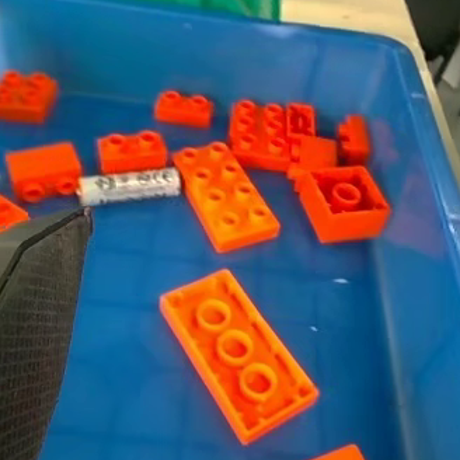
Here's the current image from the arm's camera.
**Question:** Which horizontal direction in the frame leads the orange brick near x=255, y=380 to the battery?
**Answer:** left

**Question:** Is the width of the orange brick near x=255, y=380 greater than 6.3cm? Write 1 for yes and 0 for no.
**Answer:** 0

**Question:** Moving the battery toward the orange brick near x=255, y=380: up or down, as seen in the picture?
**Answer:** down

